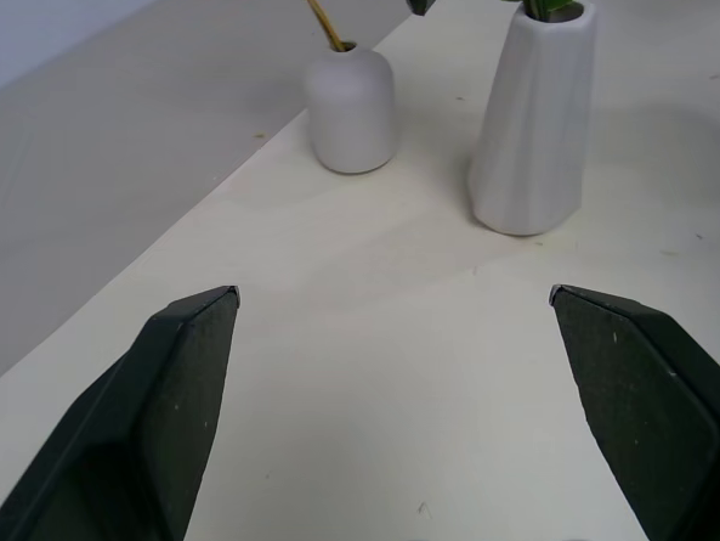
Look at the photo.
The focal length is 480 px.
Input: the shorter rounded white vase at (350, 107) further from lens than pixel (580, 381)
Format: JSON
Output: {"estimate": true}
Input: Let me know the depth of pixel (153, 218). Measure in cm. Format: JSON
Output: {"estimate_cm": 38.7}
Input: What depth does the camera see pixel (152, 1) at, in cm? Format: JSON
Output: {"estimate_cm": 67.8}
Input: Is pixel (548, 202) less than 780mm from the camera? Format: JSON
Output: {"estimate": true}
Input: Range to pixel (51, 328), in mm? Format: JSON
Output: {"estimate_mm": 329}
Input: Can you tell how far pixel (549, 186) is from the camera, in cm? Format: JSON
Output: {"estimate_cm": 30.5}
